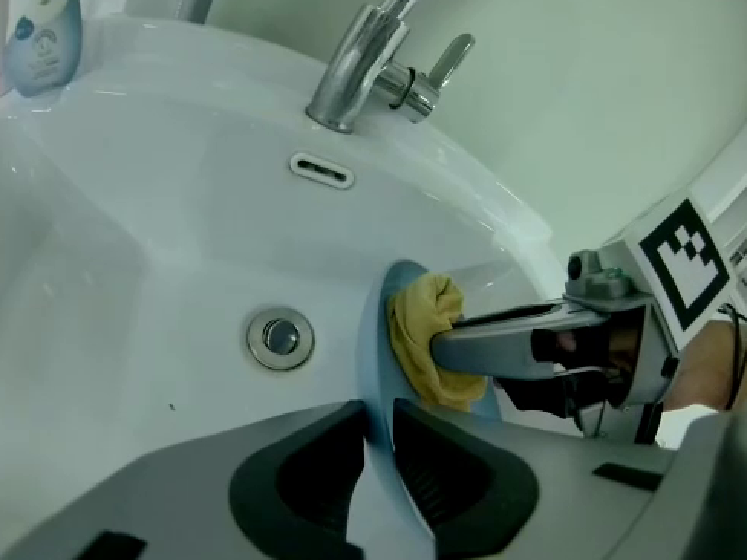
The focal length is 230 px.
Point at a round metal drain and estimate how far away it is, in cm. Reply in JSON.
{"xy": [277, 335], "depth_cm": 20.5}
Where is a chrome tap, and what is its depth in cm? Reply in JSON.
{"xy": [339, 87], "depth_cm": 15.5}
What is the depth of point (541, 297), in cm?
28.7
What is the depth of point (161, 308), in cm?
15.5
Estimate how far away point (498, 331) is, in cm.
12.6
